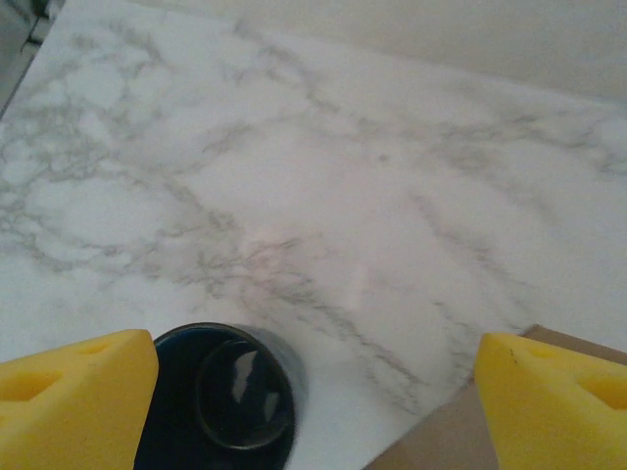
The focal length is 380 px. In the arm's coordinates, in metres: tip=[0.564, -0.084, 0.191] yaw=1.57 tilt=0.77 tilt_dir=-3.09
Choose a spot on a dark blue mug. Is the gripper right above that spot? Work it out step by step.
Dark blue mug: pixel (219, 400)
Going straight down, the gripper lands at: (330, 340)
Error right in the picture ≈ -0.074 m
Error up in the picture ≈ -0.040 m
Picture right, in the arm's axes = (cos(yaw), sin(yaw)) = (cos(1.57), sin(1.57)) = (0.001, 1.000)
Picture up, in the arm's axes = (-sin(yaw), cos(yaw)) = (-1.000, 0.001)
Move = error right × picture right + error up × picture up = -0.074 × (0.001, 1.000) + (-0.040) × (-1.000, 0.001) = (0.040, -0.074) m
Goal = tip + move = (0.564, -0.084) + (0.040, -0.074) = (0.604, -0.158) m
Distance to move = √(0.040² + (-0.074)²) = 0.084 m
Lined up (within 0.02 m)? 0.084 ≥ 0.02, so no
